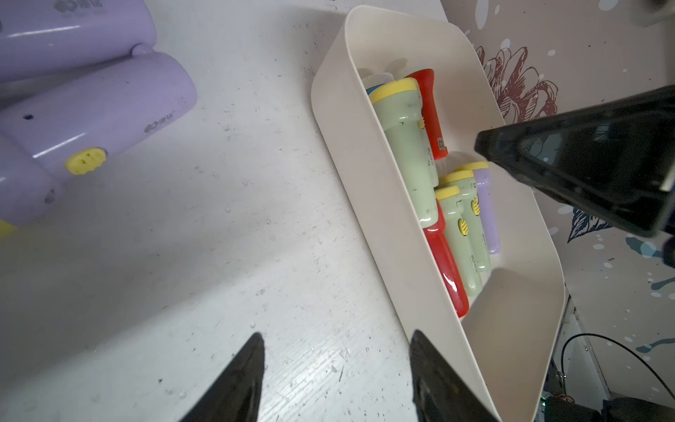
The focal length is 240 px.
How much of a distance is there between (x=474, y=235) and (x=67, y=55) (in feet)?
1.207

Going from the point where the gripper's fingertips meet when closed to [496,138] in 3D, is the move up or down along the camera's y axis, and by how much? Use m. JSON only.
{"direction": "up", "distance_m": 0.088}

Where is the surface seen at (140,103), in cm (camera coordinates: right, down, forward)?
(-11.0, -5.4, 13.4)

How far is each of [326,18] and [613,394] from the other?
0.919 m

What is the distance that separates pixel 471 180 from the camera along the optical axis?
30.0 centimetres

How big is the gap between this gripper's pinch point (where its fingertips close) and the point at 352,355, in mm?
135

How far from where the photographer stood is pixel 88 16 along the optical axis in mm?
124

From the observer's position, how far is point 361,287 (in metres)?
0.229

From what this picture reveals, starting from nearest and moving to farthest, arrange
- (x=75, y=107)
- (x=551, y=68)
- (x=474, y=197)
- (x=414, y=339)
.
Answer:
(x=414, y=339) → (x=75, y=107) → (x=474, y=197) → (x=551, y=68)

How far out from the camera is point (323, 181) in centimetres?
23.1

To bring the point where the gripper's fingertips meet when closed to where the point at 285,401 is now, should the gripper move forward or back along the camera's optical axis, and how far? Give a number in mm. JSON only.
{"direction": "forward", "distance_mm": 76}

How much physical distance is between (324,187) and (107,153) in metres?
0.153

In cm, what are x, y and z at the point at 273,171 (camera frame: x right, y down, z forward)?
(-5.4, -2.8, 20.5)

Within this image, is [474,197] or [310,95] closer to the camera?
[310,95]

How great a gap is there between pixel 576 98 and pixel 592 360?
0.528 m

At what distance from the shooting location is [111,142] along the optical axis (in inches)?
5.00

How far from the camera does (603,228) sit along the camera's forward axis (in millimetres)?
467

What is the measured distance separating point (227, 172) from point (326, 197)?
0.088m

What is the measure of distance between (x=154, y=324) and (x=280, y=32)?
0.258 meters

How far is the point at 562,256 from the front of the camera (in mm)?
531

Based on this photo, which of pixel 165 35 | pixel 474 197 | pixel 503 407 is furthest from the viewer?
pixel 474 197

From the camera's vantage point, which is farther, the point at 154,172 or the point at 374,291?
the point at 374,291

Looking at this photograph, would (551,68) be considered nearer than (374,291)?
No

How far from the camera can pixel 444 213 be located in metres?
0.267

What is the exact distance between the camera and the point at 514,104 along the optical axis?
51.3 cm

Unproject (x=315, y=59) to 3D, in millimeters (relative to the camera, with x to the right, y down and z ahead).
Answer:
(-22, -151, 260)

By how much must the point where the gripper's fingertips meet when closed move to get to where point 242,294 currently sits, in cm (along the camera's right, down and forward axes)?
(-6.8, 0.9, 7.5)
